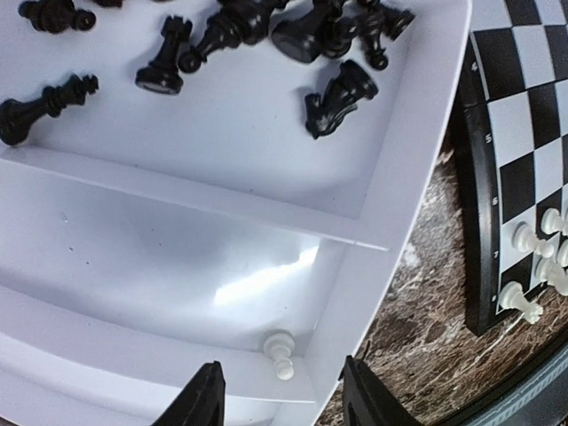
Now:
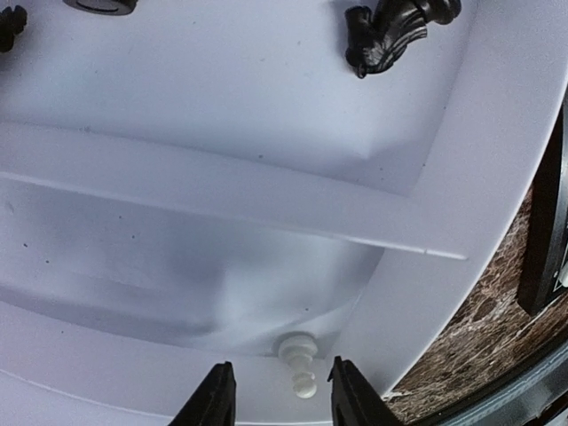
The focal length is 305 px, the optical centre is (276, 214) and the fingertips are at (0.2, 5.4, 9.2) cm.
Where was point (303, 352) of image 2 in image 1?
[283, 345]
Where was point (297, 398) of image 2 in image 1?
[279, 380]
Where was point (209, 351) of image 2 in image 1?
[206, 345]
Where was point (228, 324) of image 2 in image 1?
[223, 320]
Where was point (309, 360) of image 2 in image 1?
[288, 352]
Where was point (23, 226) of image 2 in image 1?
[71, 233]
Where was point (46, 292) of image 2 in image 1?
[80, 290]
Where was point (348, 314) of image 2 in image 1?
[318, 317]
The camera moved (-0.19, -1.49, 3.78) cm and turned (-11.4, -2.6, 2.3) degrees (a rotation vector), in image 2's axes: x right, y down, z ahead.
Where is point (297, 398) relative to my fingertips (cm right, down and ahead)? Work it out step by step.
Same point in image 1: (279, 380)
Lens distortion: large, but it mostly cancels out here
Without the rotation = (279, 380) rotated by (11.4, 2.6, -2.3) degrees = (297, 308)
Disparity in y = 308 - 398 = -90 px
Pixels from centre = 308 - 214 = 94 px
Depth = (focal length · move down - pixels from centre · move ahead) / disparity = (305 · (-1.49) - 94 · 3.78) / (-90) = (-454.45 - 355.32) / (-90) = -809.77 / (-90) = 9.0 cm
Right of the camera ≈ 0.7 cm
Down from the camera ≈ 6.2 cm
From the fingertips = (right, down, depth) - fingertips = (0.7, 6.2, 9.0) - (0.2, 5.4, 9.2) = (0.5, 0.8, -0.2) cm
Between the fingers? yes
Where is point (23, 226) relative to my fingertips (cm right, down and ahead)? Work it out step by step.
Same point in image 1: (71, 233)
Lens distortion: too large to triangulate
Estimated depth ≈ 7.5 cm
Right of the camera ≈ -8.2 cm
Down from the camera ≈ 0.4 cm
From the fingertips = (right, down, depth) - fingertips = (-8.2, 0.4, 7.5) - (0.2, 5.4, 9.2) = (-8.4, -5.0, -1.7) cm
Between the fingers? no
